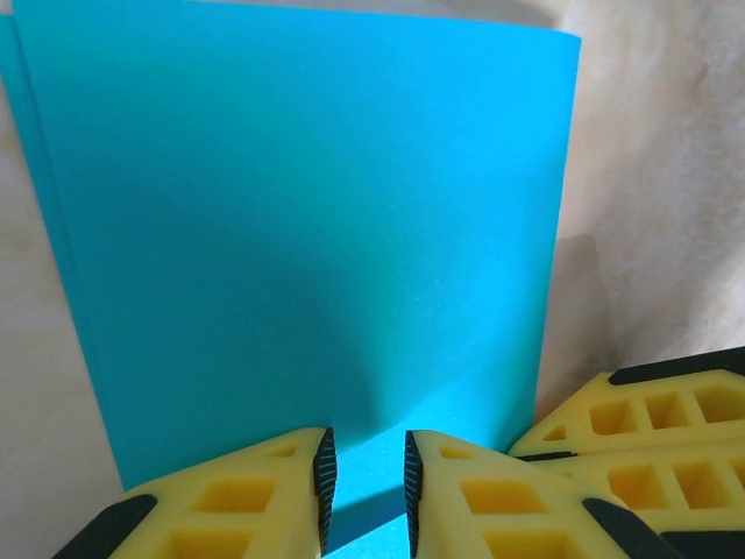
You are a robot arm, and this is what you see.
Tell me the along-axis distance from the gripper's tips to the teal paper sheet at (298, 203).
Around 5 millimeters
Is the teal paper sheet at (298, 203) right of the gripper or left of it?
Left
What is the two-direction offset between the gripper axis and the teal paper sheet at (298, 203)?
Left by 12 millimeters, up by 50 millimeters
